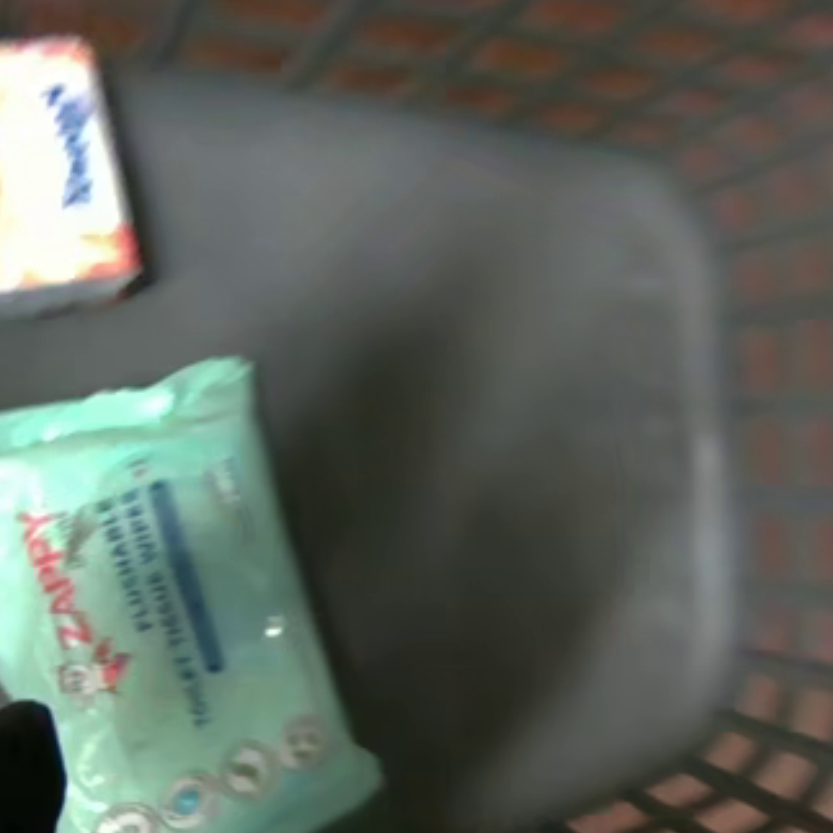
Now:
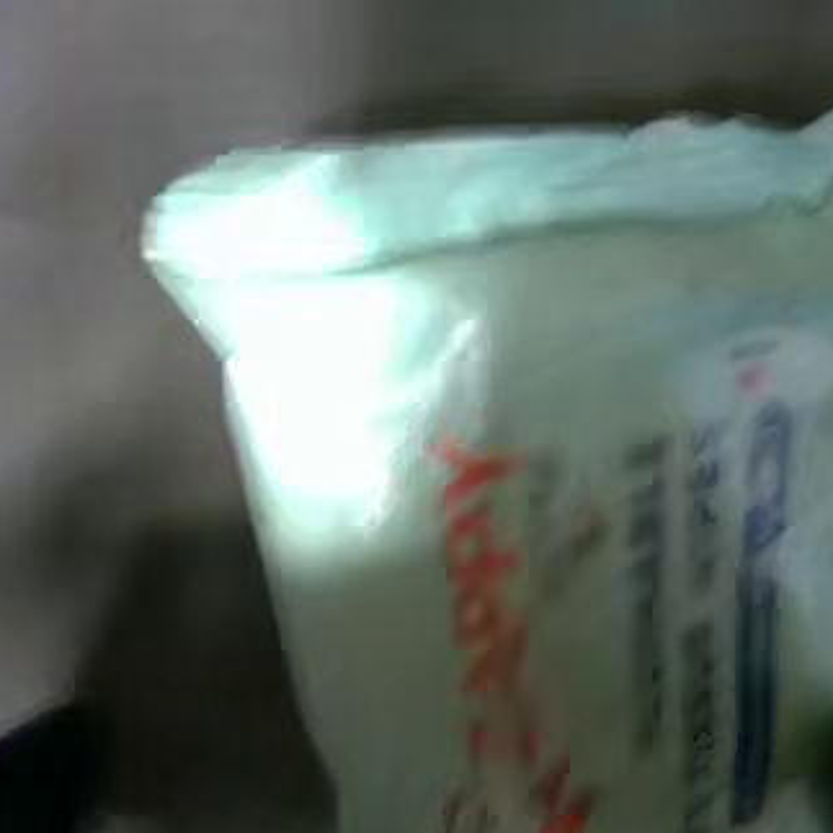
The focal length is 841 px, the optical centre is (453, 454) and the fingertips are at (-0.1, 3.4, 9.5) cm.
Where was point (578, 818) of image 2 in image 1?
[120, 667]
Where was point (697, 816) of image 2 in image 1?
[184, 665]
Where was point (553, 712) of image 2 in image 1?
[94, 618]
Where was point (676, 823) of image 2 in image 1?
[173, 668]
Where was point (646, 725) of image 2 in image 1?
[140, 620]
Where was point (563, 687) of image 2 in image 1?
[95, 606]
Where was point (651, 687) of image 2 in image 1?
[137, 602]
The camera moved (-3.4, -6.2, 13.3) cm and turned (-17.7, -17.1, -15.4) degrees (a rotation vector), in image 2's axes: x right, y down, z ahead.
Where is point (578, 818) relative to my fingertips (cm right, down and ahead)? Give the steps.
Match in image 1: (120, 667)
Lens distortion: small
With the camera's turn undone = (120, 667) rotated by (17.7, 17.1, 15.4) degrees = (382, 343)
Shift in y = 343 - 818 = -475 px
Pixels from centre = 343 - 454 = -111 px
Depth = (focal length * move down - pixels from centre * move ahead) / shift = (841 * (-6.2) - (-111) * 13.3) / (-475) = (-5214.2 - (-1476.3)) / (-475) = -3737.9 / (-475) = 7.9 cm
Right of the camera = (x - centre x) * depth / focal length = (578 - 453) * 7.9 / 841 = 1.2 cm
Down from the camera = (y - centre y) * depth / focal length = (818 - 454) * 7.9 / 841 = 3.4 cm
Offset = (right, down, depth) - fingertips = (1.2, 3.4, 7.9) - (-0.1, 3.4, 9.5) = (1.3, 0.0, -1.6) cm
Is that point where the fingertips would close? yes
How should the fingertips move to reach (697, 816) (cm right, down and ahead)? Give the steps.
Match in image 1: (184, 665)
Lens distortion: small
With the camera's turn undone = (184, 665) rotated by (17.7, 17.1, 15.4) degrees = (436, 357)
Shift in y = 357 - 816 = -459 px
Pixels from centre = 357 - 454 = -97 px
Depth = (focal length * move down - pixels from centre * move ahead) / shift = (841 * (-6.2) - (-97) * 13.3) / (-459) = (-5214.2 - (-1290.1)) / (-459) = -3924.1 / (-459) = 8.5 cm
Right of the camera = (x - centre x) * depth / focal length = (697 - 453) * 8.5 / 841 = 2.5 cm
Down from the camera = (y - centre y) * depth / focal length = (816 - 454) * 8.5 / 841 = 3.7 cm
Offset = (right, down, depth) - fingertips = (2.5, 3.7, 8.5) - (-0.1, 3.4, 9.5) = (2.6, 0.3, -1.0) cm
Is that point where the fingertips would close? maybe
